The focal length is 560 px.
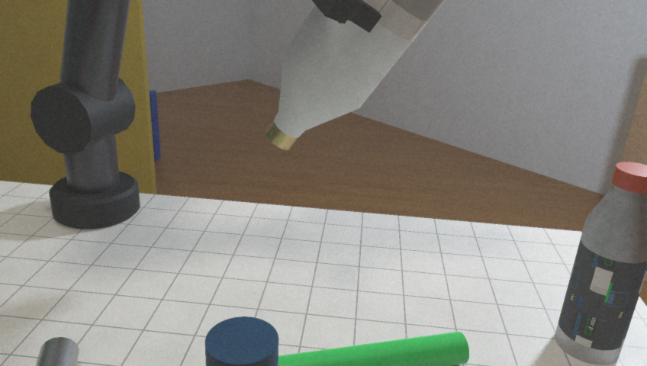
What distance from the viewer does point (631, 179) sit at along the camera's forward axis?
1.317 ft

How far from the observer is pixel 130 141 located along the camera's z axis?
228.4cm

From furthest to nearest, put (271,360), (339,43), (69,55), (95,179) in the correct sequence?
(95,179), (69,55), (339,43), (271,360)

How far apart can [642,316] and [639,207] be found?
0.542ft

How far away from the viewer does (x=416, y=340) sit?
0.43 metres

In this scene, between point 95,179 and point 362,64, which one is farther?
point 95,179

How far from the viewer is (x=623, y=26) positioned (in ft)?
8.12

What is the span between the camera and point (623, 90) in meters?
2.54

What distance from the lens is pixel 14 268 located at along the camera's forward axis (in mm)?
535

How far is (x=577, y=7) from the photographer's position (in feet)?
8.51

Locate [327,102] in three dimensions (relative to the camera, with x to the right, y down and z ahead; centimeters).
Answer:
(0.4, -7.1, 49.1)

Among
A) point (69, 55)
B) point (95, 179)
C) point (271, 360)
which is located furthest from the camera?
point (95, 179)

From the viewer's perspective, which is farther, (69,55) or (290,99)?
(69,55)

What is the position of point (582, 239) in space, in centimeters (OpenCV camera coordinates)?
(20.4, 4.5, 43.8)

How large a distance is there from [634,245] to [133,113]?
512 mm

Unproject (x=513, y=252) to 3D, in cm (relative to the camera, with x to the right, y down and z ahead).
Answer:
(20.9, 7.7, 61.3)

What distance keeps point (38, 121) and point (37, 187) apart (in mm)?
158

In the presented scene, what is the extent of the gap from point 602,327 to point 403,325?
0.16m

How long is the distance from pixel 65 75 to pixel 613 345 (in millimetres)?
560

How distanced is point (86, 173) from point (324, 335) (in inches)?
12.70

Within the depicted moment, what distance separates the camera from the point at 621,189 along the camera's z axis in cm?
41.1

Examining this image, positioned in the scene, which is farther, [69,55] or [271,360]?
[69,55]

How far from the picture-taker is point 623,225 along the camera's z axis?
40.8 cm
